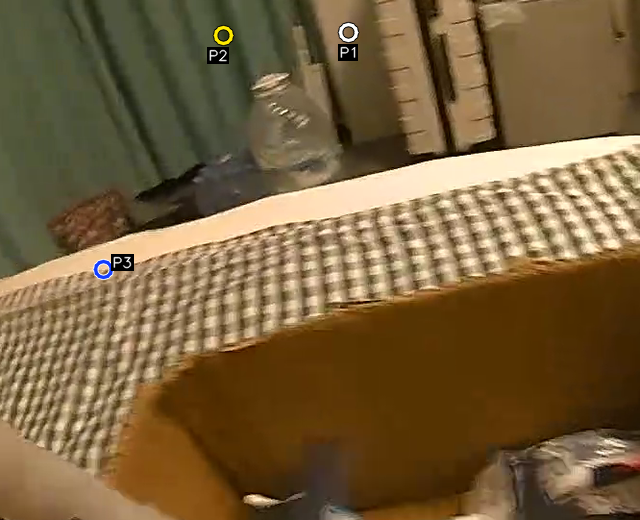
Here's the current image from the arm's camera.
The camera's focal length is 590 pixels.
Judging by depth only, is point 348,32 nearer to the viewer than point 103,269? No
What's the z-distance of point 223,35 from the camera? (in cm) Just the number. 208
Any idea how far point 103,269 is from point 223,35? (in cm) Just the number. 167
